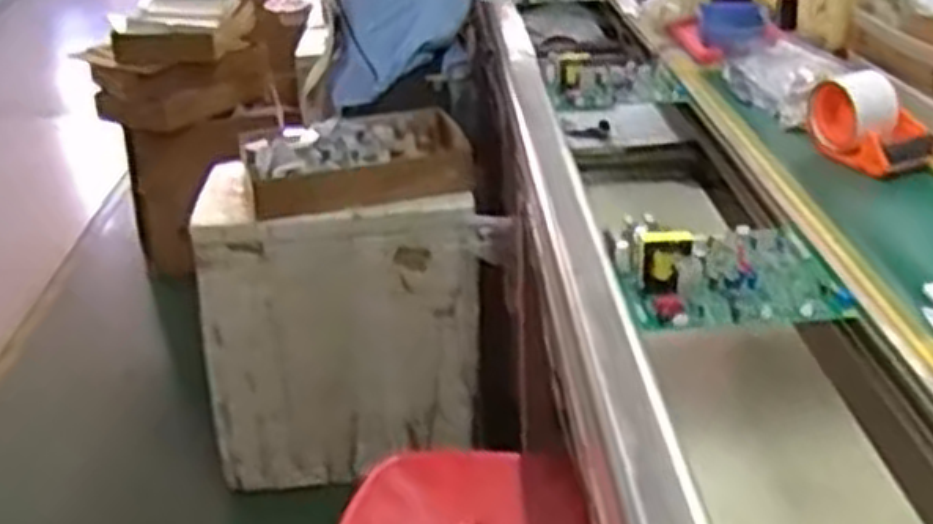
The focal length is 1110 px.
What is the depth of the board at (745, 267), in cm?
95.5
